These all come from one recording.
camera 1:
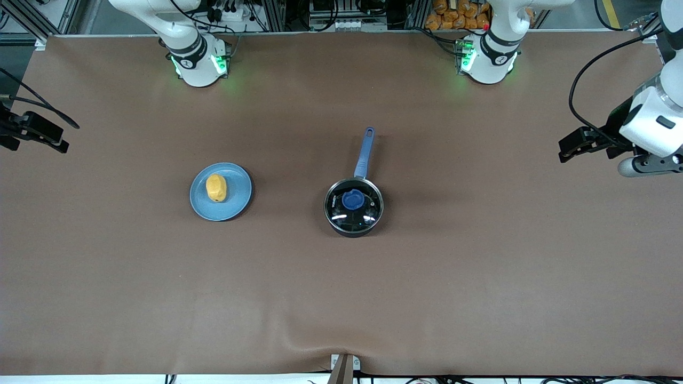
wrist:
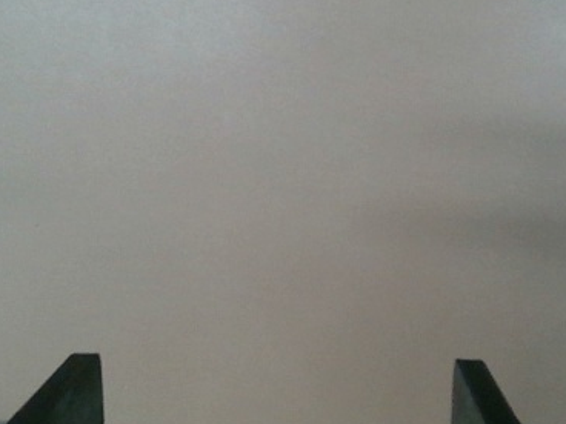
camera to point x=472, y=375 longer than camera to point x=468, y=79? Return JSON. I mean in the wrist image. {"answer": false}
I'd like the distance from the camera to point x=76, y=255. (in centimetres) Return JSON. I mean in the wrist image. {"answer_cm": 62.4}
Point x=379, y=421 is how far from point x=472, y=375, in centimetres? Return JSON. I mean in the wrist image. {"answer_cm": 53.9}
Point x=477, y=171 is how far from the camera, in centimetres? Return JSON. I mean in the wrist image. {"answer_cm": 57.0}
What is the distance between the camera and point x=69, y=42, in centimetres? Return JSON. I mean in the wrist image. {"answer_cm": 57.0}
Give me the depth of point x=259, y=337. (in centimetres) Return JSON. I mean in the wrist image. {"answer_cm": 63.0}
